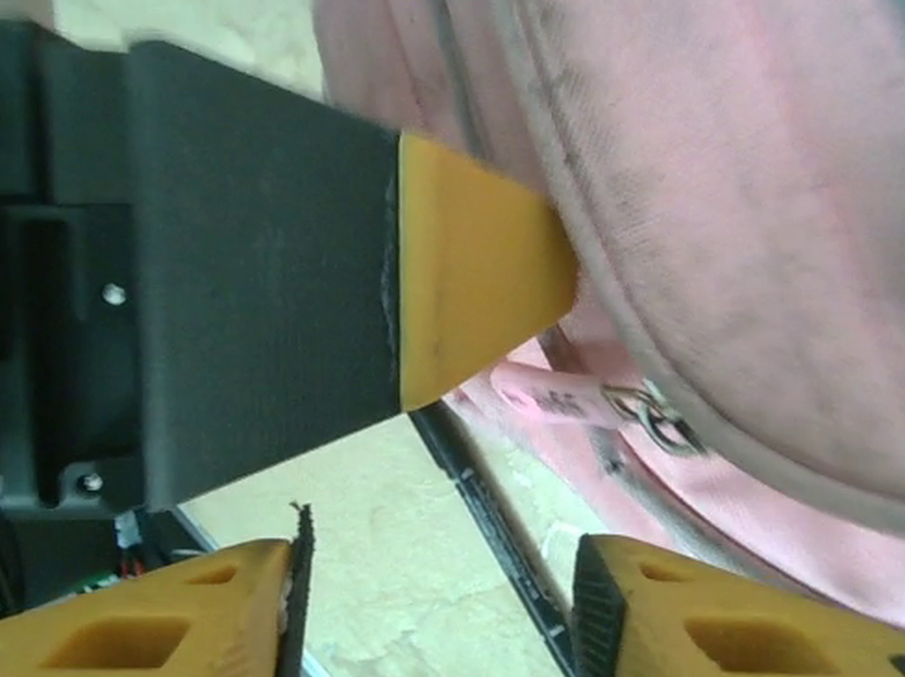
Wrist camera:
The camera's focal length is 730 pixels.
fingertip-to-bag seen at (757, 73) distance:
8.6 centimeters.
